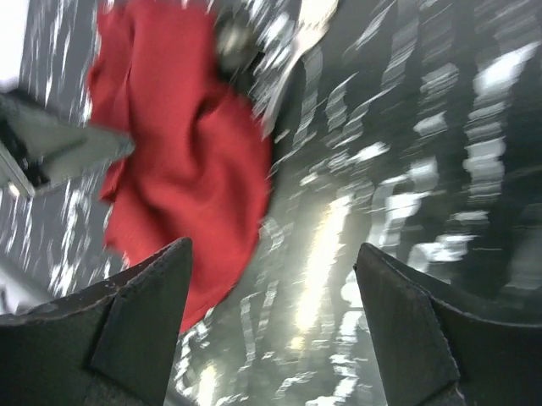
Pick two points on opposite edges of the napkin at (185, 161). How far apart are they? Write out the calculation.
Real size: about 15.3 cm
Opposite edges: (107, 171), (269, 151)
Size in pixels = sqrt((269 - 107)^2 + (171 - 151)^2) = 163 px
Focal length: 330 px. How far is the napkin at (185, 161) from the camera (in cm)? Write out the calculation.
Distance from the camera = focal length * real size / size in pixels = 330 * 15.3 / 163 = 31.0 cm
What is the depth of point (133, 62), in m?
0.303
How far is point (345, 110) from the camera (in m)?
0.267
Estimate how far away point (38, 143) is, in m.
0.244
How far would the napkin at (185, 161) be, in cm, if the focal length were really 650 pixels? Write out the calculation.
Distance from the camera = focal length * real size / size in pixels = 650 * 15.3 / 163 = 61.0 cm
